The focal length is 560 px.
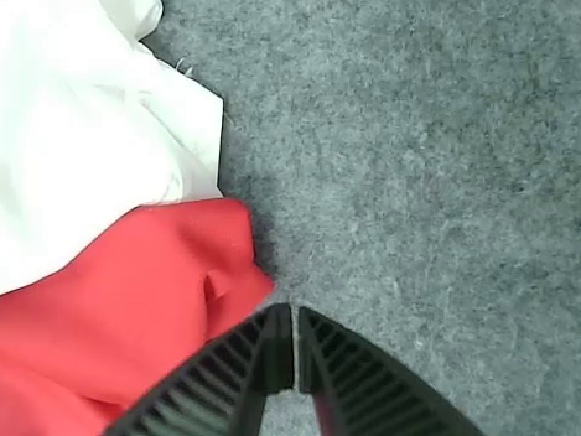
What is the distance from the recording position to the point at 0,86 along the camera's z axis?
0.711ft

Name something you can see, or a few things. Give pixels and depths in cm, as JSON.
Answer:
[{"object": "white shirt", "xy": [40, 129], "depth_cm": 22.4}]

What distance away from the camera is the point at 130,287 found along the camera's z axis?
222 mm

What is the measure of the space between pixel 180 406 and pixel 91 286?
0.14 m

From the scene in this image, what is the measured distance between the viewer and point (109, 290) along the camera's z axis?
0.738 ft

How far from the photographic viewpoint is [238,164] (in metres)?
0.26

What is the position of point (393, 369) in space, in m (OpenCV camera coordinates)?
(0.020, 0.029, 0.107)

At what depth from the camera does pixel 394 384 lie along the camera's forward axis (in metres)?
0.10

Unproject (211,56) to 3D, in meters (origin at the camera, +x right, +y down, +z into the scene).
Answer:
(-0.035, -0.071, 0.252)

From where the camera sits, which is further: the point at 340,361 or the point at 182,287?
the point at 182,287

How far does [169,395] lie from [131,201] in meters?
0.13

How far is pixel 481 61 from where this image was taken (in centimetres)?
24.2

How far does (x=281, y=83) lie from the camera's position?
0.821 ft

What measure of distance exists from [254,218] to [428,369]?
0.11 m

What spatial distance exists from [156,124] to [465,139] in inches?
5.28

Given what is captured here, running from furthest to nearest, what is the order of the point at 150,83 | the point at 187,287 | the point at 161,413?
1. the point at 150,83
2. the point at 187,287
3. the point at 161,413

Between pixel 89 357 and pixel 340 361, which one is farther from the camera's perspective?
pixel 89 357

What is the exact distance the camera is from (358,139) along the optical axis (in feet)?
0.82
